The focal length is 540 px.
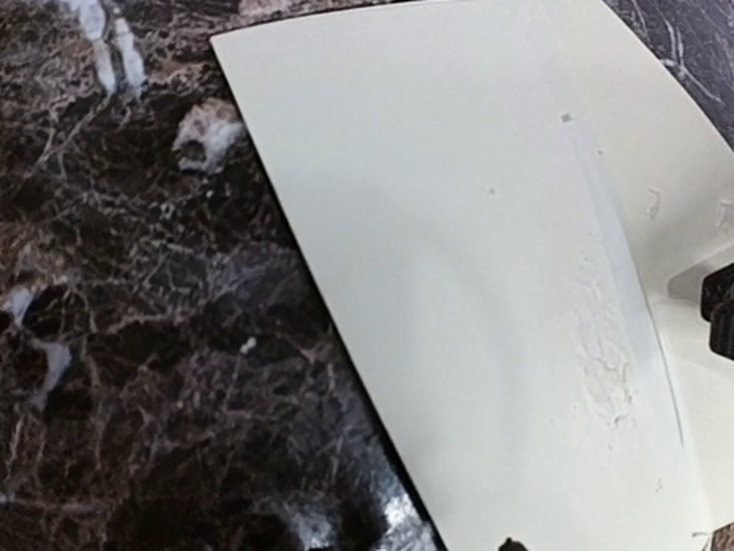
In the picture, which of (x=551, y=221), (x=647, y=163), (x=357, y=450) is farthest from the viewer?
(x=647, y=163)

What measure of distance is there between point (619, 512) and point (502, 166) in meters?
0.108

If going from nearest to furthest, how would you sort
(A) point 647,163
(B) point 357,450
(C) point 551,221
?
(B) point 357,450 → (C) point 551,221 → (A) point 647,163

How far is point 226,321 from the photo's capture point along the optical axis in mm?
96

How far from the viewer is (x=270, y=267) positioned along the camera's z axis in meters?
0.102

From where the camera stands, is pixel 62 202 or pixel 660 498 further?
pixel 660 498

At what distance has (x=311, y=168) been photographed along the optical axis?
10.7 cm

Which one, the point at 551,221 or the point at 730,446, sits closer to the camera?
the point at 551,221

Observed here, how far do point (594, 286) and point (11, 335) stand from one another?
0.142 metres

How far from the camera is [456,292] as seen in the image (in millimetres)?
121

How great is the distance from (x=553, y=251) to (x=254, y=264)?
0.080 meters

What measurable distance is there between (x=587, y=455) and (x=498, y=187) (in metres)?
0.078

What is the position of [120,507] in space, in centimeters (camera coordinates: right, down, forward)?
(-4.3, 4.0, 8.2)

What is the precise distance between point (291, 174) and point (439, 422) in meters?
0.061

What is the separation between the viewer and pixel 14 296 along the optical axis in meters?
0.078

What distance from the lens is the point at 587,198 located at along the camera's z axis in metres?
0.149

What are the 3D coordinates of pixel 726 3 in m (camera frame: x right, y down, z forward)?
(0.235, -0.182, 0.272)

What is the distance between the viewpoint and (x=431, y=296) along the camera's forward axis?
118mm

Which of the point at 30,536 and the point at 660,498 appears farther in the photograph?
the point at 660,498

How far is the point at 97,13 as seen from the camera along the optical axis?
8.9cm

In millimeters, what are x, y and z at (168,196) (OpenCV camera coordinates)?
(-36, -14, 94)

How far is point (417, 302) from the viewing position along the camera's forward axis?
0.379 feet

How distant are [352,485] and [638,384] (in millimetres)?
99
